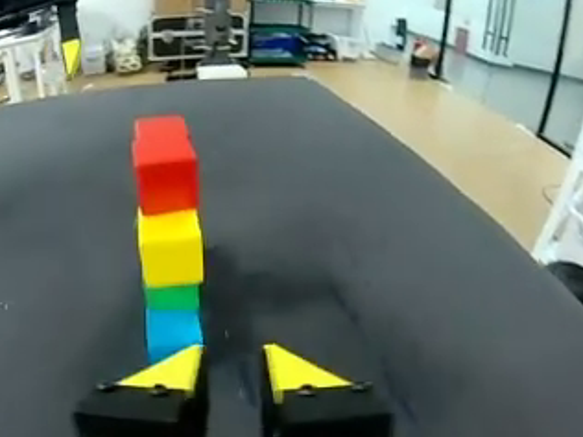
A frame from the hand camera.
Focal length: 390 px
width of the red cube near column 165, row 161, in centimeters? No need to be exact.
~3 centimeters
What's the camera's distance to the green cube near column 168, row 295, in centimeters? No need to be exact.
~21 centimeters
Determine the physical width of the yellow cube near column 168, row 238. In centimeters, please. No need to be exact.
~3 centimeters
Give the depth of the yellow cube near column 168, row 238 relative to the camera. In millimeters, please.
~181 millimeters
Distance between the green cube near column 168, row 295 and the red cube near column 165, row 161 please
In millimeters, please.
~76 millimeters
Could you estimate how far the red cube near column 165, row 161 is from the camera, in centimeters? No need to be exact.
~18 centimeters
